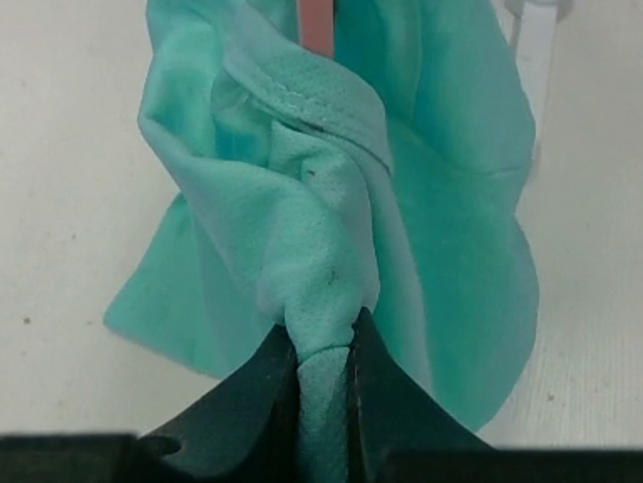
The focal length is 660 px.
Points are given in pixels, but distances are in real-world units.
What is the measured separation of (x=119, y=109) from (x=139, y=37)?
0.262 feet

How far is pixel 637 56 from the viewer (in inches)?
21.74

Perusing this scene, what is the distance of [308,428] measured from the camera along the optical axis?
0.102 meters

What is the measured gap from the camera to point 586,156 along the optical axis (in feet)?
1.681

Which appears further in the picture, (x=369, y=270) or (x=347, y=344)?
(x=369, y=270)

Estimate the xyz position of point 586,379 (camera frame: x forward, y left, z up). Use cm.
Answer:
(43.8, -18.3, -9.5)

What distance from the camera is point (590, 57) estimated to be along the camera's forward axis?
0.555 m

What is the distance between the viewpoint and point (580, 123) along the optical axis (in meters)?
0.526

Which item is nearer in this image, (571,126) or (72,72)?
(571,126)

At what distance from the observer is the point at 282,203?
12.7 cm

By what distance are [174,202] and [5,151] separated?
0.160 metres

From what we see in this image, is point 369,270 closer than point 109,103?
Yes

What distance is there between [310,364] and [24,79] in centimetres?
56.8

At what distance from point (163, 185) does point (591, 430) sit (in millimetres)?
366

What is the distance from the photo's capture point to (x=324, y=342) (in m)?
0.113

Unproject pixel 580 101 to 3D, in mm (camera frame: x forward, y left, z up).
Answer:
(535, -217, 117)

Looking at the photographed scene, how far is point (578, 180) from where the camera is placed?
50.4 cm

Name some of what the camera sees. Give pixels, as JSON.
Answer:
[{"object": "bunched t-shirt", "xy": [449, 124]}]
